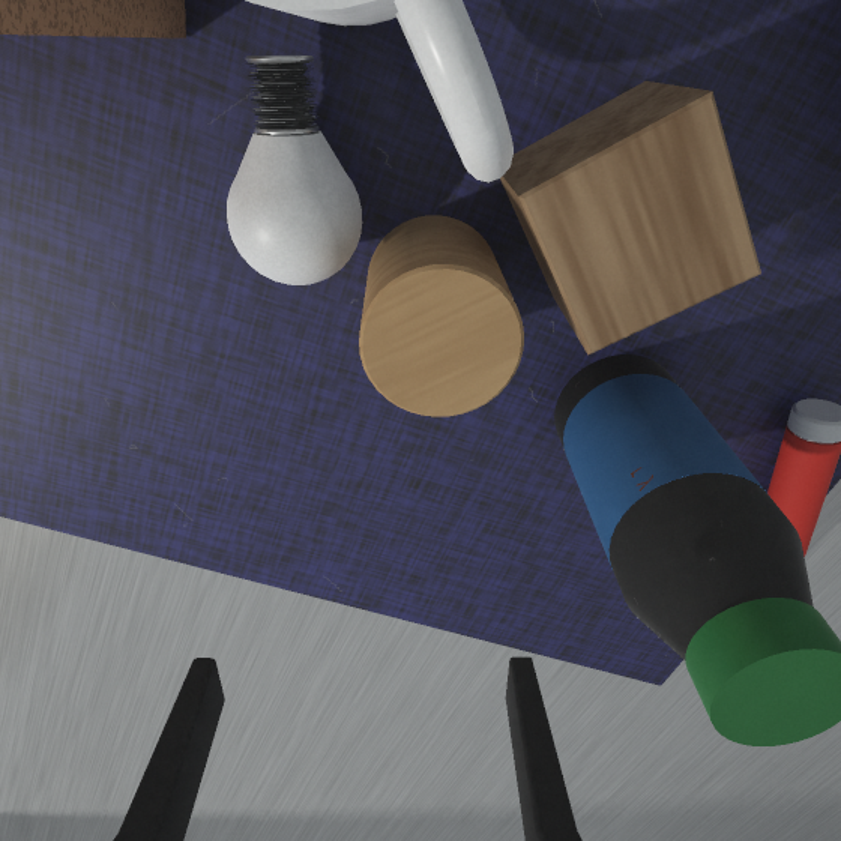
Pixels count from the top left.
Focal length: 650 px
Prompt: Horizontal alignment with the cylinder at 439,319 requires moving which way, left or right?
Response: right

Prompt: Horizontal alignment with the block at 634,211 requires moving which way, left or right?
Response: right

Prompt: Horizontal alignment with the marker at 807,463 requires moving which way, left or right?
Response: right

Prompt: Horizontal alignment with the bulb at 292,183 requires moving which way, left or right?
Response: left

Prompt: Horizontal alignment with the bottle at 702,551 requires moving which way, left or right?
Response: right

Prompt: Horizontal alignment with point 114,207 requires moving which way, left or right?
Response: left

